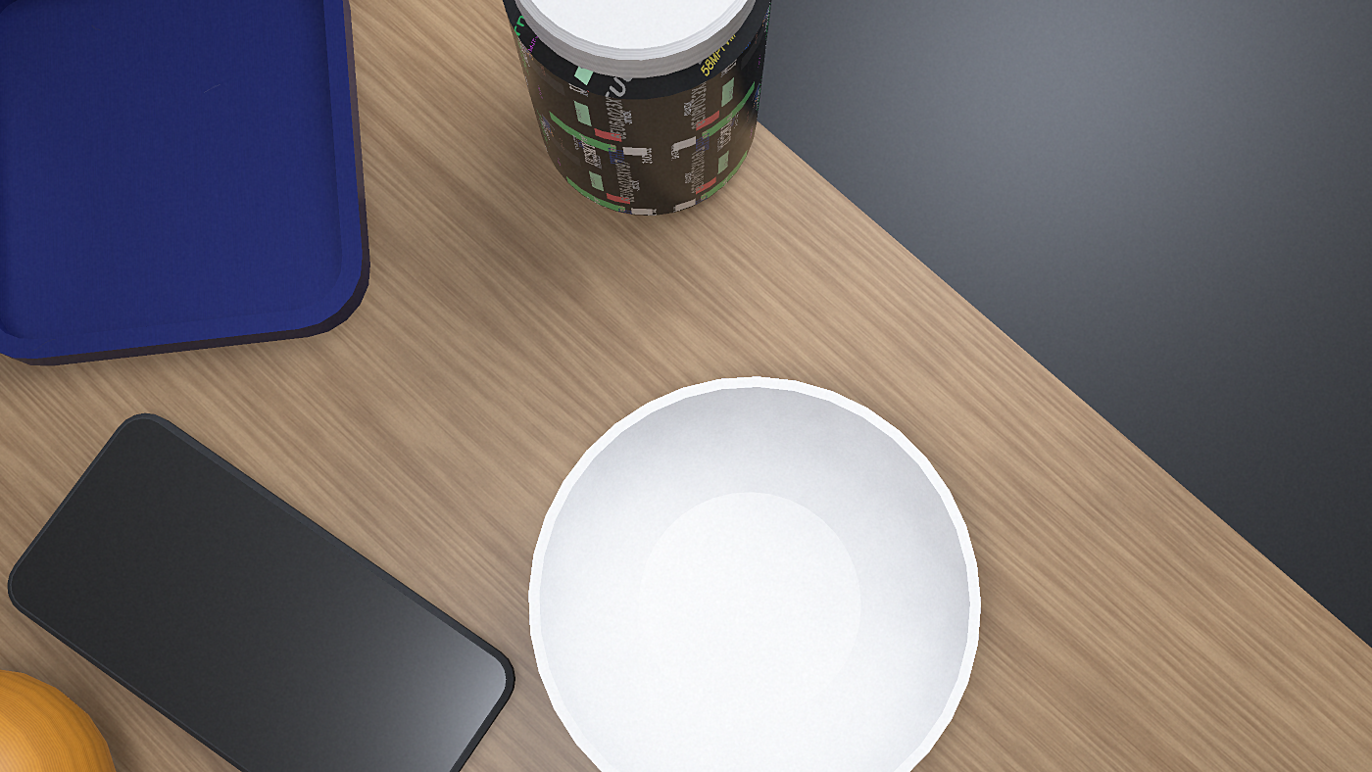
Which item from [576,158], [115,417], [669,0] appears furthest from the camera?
[115,417]

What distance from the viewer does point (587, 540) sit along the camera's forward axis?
427 mm

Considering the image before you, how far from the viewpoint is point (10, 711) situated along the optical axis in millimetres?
384

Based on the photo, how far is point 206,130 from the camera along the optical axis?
1.536 feet

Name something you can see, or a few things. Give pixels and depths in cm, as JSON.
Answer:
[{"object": "bowl", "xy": [754, 588], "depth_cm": 44.0}]

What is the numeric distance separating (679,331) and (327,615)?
138mm

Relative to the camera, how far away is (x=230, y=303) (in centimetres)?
45.8

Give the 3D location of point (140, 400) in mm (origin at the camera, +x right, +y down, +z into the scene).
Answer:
(-170, 4, 455)

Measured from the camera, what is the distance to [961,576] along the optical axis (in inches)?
16.15

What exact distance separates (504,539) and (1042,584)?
0.165 meters

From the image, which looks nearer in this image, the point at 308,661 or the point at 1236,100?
the point at 308,661

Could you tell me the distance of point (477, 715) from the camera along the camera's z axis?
1.409 feet

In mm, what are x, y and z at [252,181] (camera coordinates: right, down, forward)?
(-138, -65, 465)

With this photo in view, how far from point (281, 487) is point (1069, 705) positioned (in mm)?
249

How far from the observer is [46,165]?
466 mm

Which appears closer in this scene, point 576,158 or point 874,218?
point 576,158

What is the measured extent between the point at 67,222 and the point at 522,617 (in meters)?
0.192

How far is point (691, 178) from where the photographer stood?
43.3 centimetres
